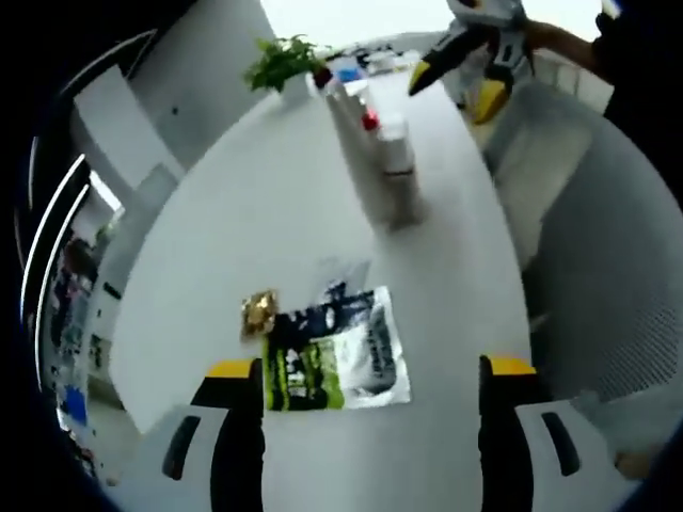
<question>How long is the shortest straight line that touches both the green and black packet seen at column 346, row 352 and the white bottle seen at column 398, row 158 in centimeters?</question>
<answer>7</answer>
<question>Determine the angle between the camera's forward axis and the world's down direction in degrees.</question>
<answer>39</answer>
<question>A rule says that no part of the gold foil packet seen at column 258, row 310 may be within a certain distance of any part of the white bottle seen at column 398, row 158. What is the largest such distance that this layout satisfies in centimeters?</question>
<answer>16</answer>
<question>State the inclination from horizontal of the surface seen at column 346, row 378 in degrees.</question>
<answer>3</answer>
